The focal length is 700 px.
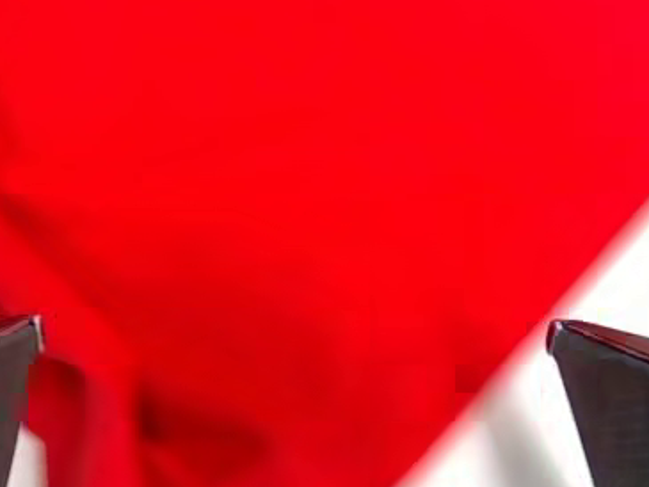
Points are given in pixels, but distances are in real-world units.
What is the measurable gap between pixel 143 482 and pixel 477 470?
5.5 centimetres

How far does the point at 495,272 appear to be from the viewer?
0.13 metres

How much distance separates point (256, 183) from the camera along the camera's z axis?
149mm

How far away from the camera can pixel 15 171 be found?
16.0 centimetres

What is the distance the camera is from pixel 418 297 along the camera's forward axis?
0.13 m

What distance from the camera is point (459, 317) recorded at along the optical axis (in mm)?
123

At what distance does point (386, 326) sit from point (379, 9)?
0.09 meters

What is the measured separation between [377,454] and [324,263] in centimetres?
3.6

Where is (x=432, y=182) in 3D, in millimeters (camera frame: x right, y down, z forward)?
(21, -12, 143)

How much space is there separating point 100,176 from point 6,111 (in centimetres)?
4.0

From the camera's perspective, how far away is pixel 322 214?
141mm

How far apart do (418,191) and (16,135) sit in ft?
0.33

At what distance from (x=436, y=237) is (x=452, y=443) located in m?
0.04

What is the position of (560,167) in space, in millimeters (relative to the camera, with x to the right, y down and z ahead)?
(46, -15, 143)

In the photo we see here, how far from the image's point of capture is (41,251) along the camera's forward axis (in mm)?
145

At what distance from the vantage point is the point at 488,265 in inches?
5.11

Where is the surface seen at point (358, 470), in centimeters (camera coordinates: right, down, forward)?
(0.5, 3.7, 11.3)

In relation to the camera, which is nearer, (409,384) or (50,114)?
(409,384)

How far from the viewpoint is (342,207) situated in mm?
142

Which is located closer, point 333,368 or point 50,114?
point 333,368
